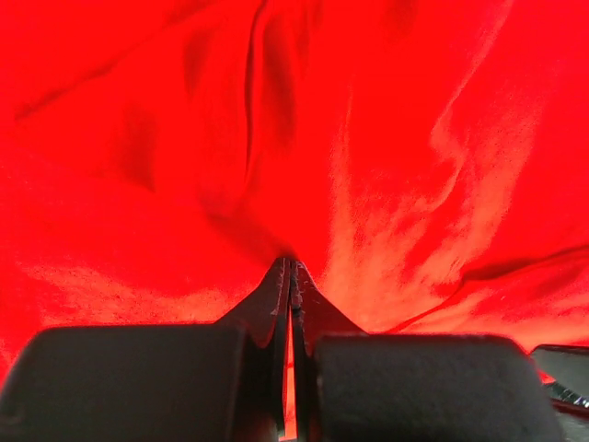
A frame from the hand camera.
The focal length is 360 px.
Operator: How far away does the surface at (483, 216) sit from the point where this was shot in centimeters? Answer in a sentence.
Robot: The surface at (483, 216) sits about 16.1 centimeters away.
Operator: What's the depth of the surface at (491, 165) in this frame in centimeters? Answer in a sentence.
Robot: I'd estimate 14.8 centimeters.
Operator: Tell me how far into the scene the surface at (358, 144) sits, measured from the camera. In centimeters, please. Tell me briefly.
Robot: 12.8 centimeters.
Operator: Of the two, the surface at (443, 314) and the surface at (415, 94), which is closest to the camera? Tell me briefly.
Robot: The surface at (415, 94), I think.
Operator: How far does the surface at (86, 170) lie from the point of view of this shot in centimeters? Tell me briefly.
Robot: Looks like 11.5 centimeters.
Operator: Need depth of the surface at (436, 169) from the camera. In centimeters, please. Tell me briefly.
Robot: 14.1 centimeters from the camera.
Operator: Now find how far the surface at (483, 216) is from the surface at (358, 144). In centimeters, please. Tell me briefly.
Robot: approx 7.5 centimeters
